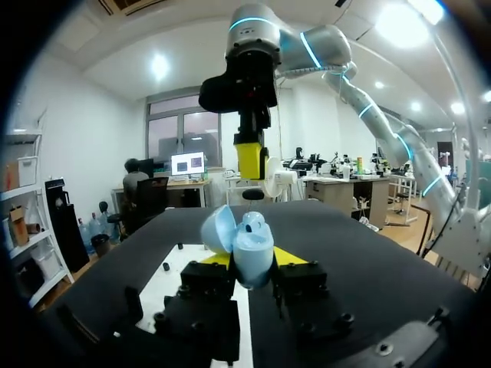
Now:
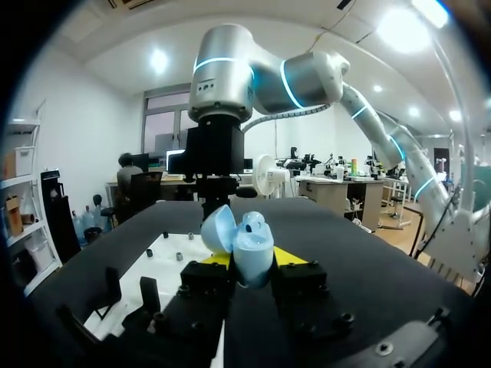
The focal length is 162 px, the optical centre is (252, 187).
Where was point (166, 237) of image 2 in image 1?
[180, 248]
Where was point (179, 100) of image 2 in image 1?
[181, 104]
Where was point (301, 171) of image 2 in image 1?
[307, 171]
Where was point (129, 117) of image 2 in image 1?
[132, 123]
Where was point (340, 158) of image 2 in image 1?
[345, 156]
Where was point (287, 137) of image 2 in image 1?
[291, 137]
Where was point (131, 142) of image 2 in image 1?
[135, 148]
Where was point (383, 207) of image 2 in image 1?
[390, 204]
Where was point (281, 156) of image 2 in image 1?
[286, 157]
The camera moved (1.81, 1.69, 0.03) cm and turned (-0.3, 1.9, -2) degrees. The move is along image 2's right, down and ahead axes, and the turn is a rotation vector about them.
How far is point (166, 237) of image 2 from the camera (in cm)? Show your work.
Match in image 1: (180, 248)
Lens distortion: too large to triangulate
Depth ≈ 29.9 cm
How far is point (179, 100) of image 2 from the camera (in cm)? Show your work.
Match in image 1: (181, 104)
Lens distortion: too large to triangulate
Depth ≈ 257.9 cm
